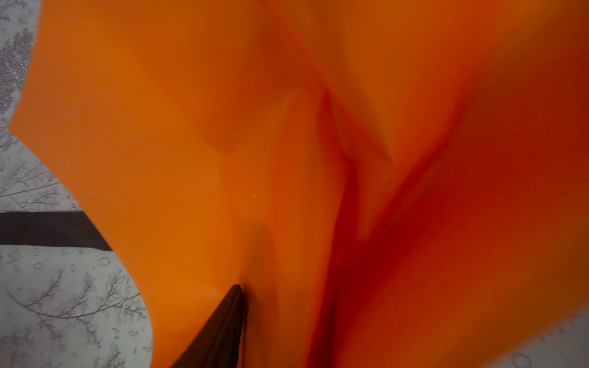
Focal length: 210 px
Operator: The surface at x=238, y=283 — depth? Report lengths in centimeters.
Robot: 10.2 centimeters
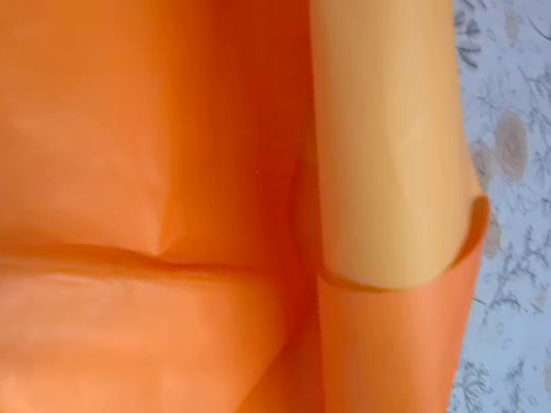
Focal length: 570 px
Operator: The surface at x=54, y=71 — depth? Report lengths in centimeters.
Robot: 13.9 centimeters
